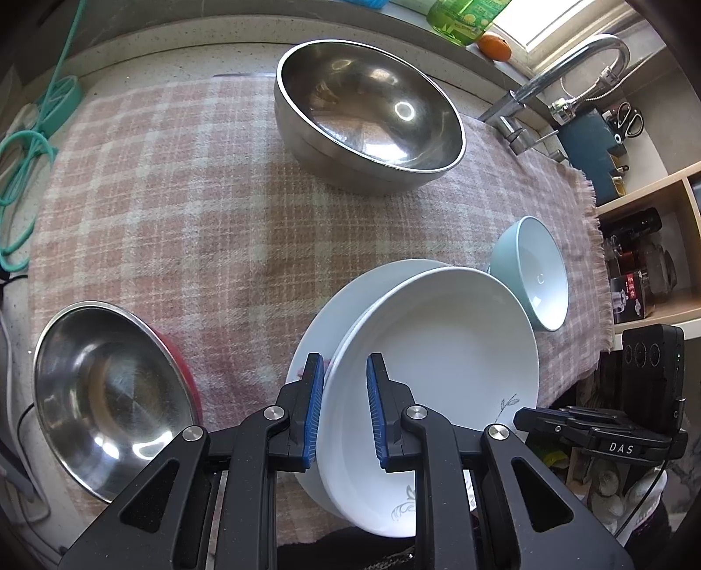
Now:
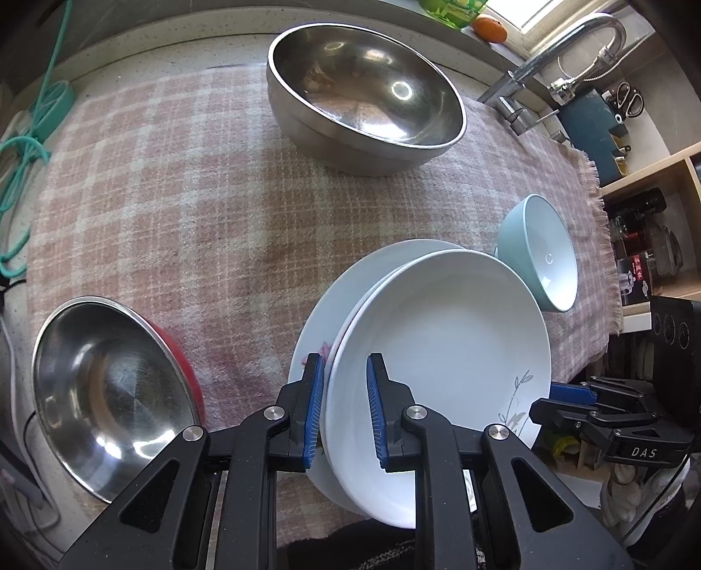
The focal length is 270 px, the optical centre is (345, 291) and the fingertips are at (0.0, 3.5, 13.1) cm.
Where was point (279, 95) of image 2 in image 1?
[285, 111]
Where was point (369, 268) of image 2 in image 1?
[367, 284]
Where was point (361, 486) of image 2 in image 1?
[346, 494]
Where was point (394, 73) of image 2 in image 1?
[398, 92]
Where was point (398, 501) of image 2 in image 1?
[379, 511]
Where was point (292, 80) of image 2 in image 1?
[298, 96]
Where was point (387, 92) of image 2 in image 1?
[390, 111]
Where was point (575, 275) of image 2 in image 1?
[567, 294]
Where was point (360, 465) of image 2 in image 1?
[346, 474]
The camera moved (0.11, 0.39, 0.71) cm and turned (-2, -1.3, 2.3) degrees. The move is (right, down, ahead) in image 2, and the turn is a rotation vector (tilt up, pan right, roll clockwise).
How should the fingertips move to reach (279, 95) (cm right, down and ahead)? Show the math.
In image 1: (285, 111)
Lens distortion: too large to triangulate
Depth by eye ≈ 11.6 cm
Right of the camera ≈ -3.6 cm
Down from the camera ≈ -10.8 cm
Offset = (right, down, depth) − fingertips = (-3.6, -10.8, 11.6) − (0.0, 3.5, 13.1) = (-3.6, -14.3, -1.5) cm
Between the fingers? no
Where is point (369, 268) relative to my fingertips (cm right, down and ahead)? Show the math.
In image 1: (367, 284)
Lens distortion: small
With the camera's turn undone = (367, 284) rotated by (2, 1.3, -2.3) degrees = (373, 274)
Shift in y = 274 − 268 = 6 px, too small to triangulate
Depth by eye ≈ 15.4 cm
Right of the camera = (x − centre x) × depth / focal length = (369 − 345) × 15.4 / 270 = 1.4 cm
Down from the camera = (y − centre y) × depth / focal length = (268 − 291) × 15.4 / 270 = -1.3 cm
Offset = (right, down, depth) − fingertips = (1.4, -1.3, 15.4) − (0.0, 3.5, 13.1) = (1.4, -4.8, 2.3) cm
Between the fingers? no
